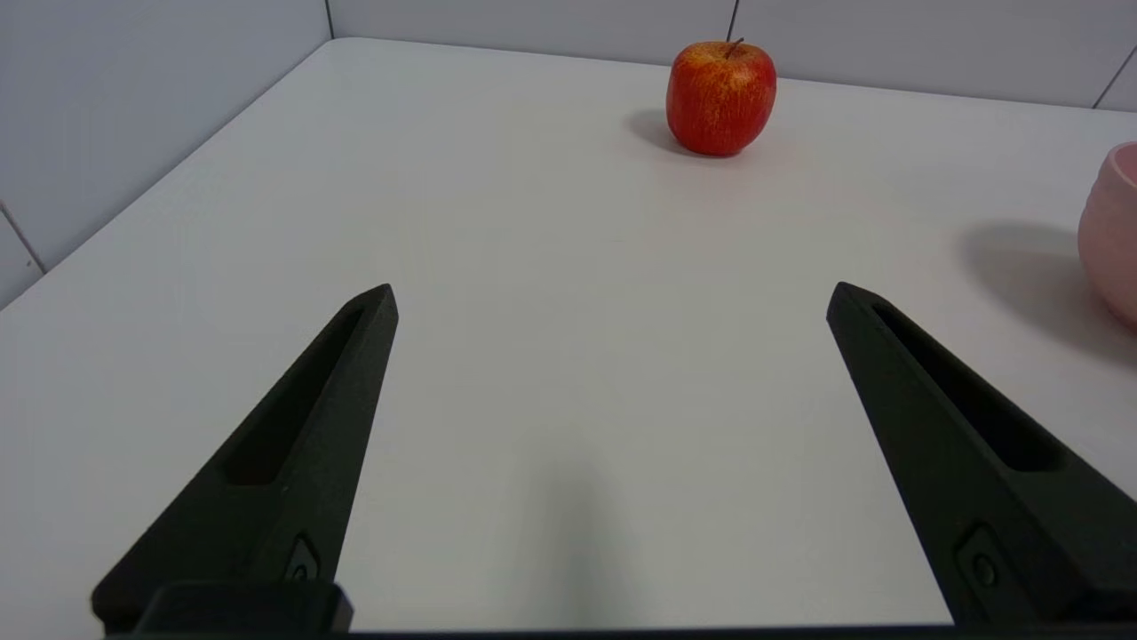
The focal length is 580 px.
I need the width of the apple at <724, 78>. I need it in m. 0.076
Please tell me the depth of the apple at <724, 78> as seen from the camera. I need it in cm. 39.2
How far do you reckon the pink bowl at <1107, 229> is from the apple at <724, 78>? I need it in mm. 233
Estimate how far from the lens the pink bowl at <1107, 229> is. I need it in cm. 29.9
